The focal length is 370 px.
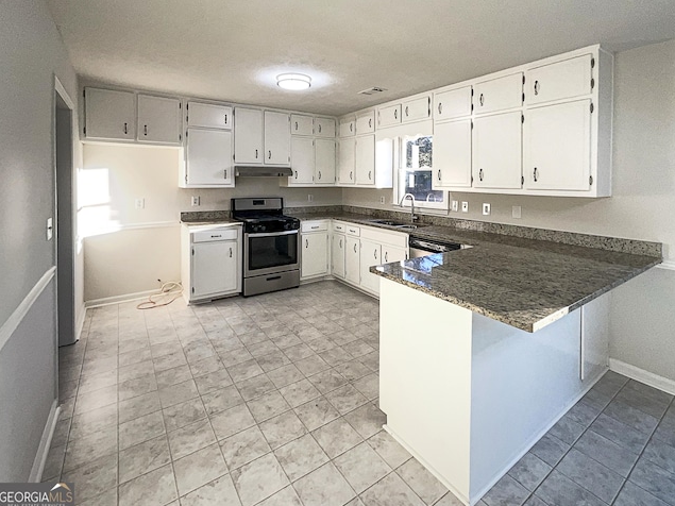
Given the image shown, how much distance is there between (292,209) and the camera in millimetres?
5681

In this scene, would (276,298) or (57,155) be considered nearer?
(57,155)

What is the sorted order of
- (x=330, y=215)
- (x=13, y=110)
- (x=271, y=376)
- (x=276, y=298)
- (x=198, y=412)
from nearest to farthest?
(x=13, y=110) < (x=198, y=412) < (x=271, y=376) < (x=276, y=298) < (x=330, y=215)

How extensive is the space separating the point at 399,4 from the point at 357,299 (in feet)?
10.9

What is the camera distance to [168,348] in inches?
131

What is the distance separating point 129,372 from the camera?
289 cm

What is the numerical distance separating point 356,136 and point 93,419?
14.3 feet

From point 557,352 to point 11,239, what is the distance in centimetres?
281

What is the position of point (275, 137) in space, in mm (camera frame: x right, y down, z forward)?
(-848, -1586, 5025)

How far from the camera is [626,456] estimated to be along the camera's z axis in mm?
1988

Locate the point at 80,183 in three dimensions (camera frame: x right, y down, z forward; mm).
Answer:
(-2837, -767, 4032)

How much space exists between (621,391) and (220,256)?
409cm

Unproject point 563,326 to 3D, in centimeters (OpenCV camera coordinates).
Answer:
(138, 45, 222)

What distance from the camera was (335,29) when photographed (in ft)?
8.01

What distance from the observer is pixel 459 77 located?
3469 mm

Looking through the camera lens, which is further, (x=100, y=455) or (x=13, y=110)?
(x=100, y=455)

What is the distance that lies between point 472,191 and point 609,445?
2322 millimetres

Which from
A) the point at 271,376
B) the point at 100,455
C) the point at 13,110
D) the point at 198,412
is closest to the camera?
the point at 13,110

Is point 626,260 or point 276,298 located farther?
point 276,298

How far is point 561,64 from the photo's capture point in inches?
110

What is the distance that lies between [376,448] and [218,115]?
4.14 metres

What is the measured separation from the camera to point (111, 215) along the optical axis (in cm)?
438

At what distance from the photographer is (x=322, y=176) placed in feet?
18.1
